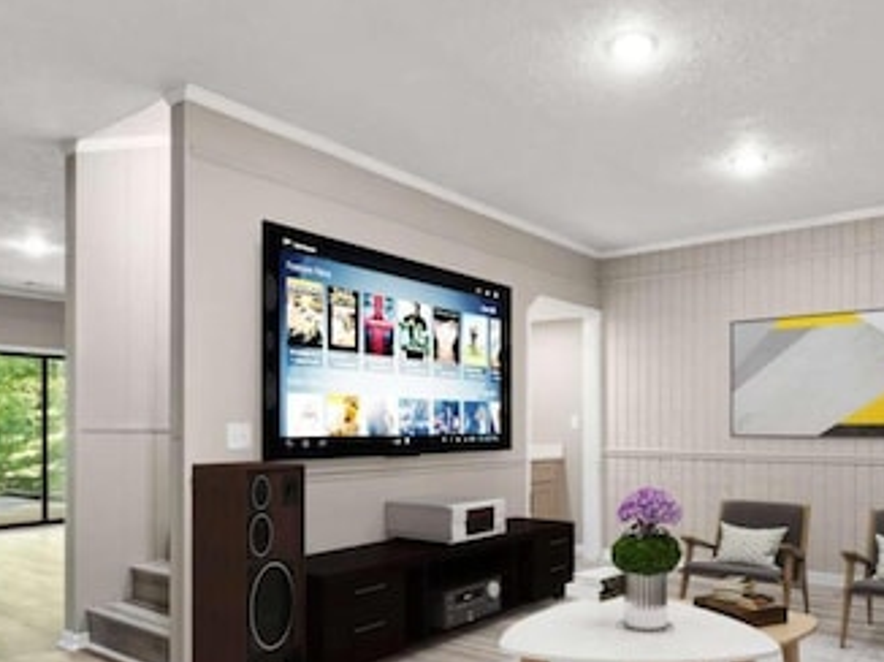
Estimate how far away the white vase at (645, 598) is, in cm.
304.5
